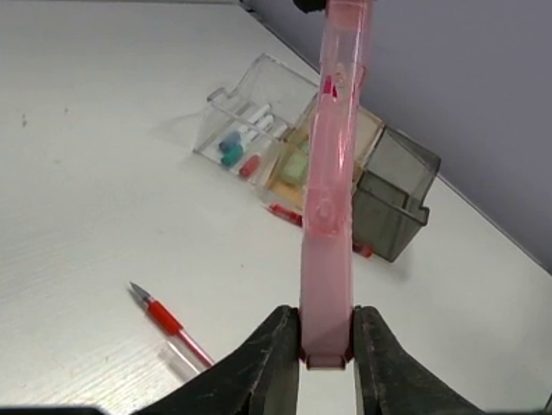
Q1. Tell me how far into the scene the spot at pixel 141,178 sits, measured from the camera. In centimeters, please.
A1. 51.9 cm

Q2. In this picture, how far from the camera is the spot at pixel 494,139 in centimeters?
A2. 75.8 cm

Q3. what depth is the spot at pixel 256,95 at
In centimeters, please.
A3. 67.3 cm

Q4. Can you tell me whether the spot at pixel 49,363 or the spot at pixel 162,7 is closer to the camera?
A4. the spot at pixel 49,363

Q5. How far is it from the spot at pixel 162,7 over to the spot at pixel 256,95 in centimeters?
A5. 22.7 cm

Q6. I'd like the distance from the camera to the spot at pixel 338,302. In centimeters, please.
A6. 13.5 cm

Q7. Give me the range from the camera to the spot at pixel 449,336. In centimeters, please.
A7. 51.9 cm

